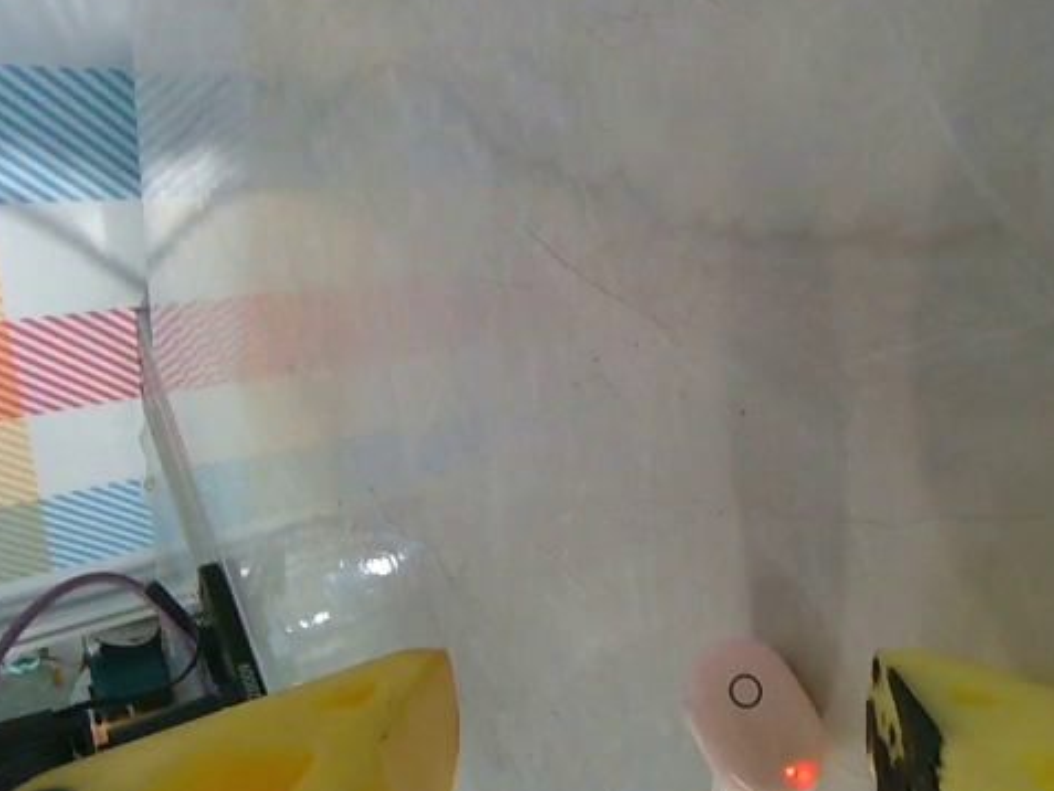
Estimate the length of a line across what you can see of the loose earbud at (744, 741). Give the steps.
Real span ≈ 1.6 cm
Edges: (702, 755), (818, 718)
Span in pixels = √((818 - 702)² + (755 - 718)²) = 122 px
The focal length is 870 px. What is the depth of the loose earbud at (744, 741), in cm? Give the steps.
Distance = focal length · real span / span in pixels = 870 · 1.6 / 122 = 11.4 cm
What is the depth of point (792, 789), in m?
0.105
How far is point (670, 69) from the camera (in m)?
0.116
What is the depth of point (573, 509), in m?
0.155
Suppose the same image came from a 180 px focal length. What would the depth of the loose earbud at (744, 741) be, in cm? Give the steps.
Distance = focal length · real span / span in pixels = 180 · 1.6 / 122 = 2.4 cm
